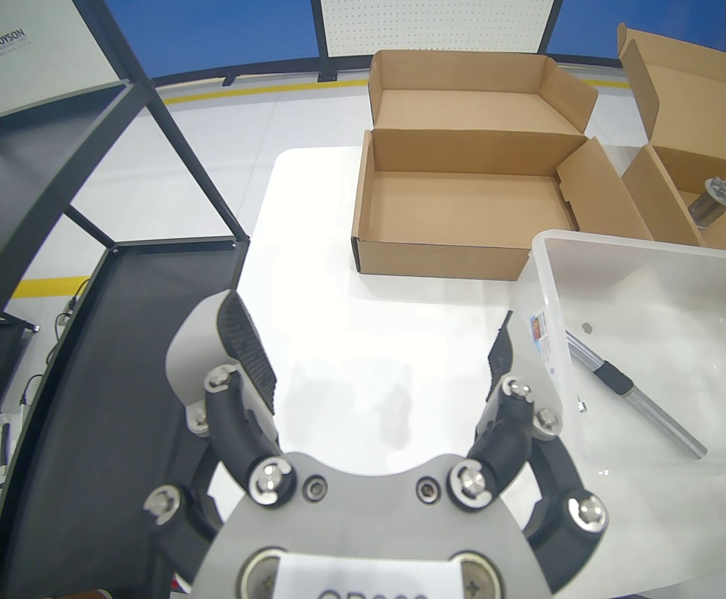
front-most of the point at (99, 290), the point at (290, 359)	the point at (290, 359)
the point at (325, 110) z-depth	1.699 m
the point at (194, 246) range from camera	0.612 m
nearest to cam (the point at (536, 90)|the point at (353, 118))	the point at (536, 90)
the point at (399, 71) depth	0.472 m
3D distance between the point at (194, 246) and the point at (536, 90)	0.771 m
